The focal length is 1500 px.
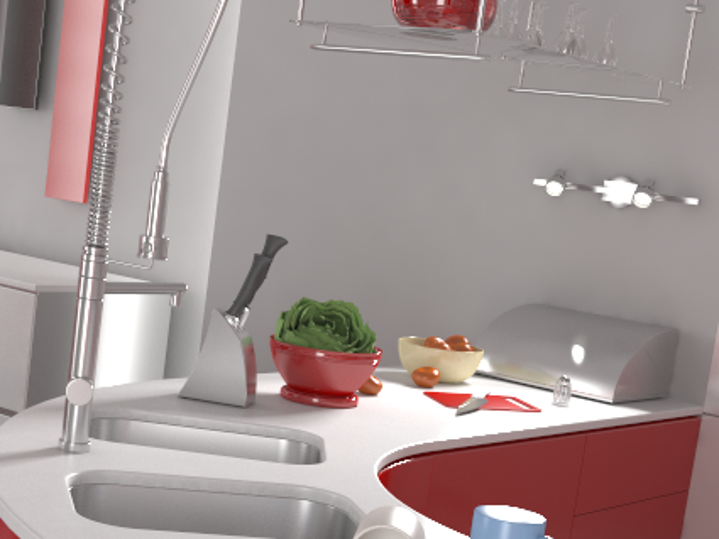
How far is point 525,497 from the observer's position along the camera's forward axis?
306cm

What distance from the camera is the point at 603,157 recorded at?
3.90 metres

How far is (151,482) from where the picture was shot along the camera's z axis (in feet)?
7.08

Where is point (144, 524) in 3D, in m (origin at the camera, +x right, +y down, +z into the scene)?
(-0.31, 0.37, 2.16)

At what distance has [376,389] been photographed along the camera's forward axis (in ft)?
10.4

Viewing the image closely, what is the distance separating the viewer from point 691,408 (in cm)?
367

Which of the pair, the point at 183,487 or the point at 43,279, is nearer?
the point at 183,487

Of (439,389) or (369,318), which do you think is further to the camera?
(369,318)

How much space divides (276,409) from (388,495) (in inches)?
25.7

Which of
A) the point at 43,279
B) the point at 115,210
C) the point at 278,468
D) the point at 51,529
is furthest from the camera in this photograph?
the point at 115,210

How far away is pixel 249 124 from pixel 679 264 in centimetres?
145

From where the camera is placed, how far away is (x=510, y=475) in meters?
3.00

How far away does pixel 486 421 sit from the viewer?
9.99 feet

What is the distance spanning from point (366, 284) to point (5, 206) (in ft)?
6.01

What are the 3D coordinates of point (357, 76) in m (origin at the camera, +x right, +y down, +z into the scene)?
(-0.01, -0.55, 4.36)

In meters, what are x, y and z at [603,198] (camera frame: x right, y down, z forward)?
(0.61, -0.18, 3.88)

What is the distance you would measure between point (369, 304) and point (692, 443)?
104 cm

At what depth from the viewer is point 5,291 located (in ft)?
14.9

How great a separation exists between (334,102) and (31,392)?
1.26m

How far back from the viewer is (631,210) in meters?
3.85

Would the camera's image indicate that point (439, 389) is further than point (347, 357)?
Yes

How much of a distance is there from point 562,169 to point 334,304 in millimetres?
1039

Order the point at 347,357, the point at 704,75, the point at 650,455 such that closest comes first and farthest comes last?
the point at 347,357 < the point at 650,455 < the point at 704,75
